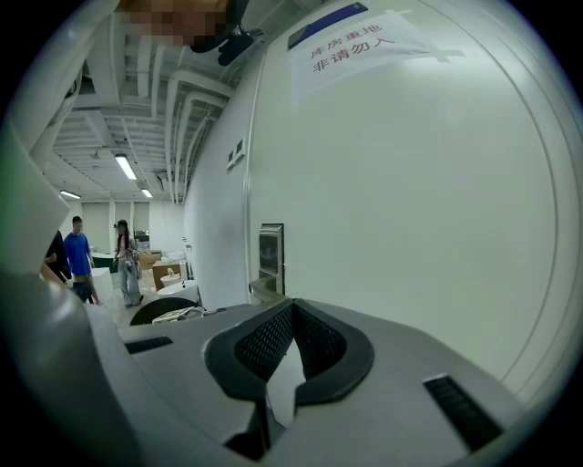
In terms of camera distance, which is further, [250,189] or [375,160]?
[250,189]

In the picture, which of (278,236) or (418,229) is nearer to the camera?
(418,229)

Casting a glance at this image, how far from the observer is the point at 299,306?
9.4 cm

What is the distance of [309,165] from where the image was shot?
0.739ft

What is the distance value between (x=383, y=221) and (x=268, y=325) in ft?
0.548

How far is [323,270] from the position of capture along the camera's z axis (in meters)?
0.213

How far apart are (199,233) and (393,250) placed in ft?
5.966

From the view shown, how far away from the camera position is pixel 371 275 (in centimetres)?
16.4

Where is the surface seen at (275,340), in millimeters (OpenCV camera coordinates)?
(-12, 72, 77)

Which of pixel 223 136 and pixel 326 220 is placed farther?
pixel 223 136

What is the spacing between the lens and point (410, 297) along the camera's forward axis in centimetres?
13.0

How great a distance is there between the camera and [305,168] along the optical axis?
231mm

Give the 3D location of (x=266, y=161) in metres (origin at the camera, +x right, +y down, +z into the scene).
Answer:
(-0.065, -0.172, 0.308)

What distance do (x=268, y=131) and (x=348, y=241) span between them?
328 mm

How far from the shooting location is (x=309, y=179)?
22.7 centimetres

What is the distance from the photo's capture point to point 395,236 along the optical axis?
0.144m

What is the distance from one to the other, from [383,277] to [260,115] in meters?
0.496

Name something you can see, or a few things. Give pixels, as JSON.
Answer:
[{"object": "paper sign", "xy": [350, 41]}]
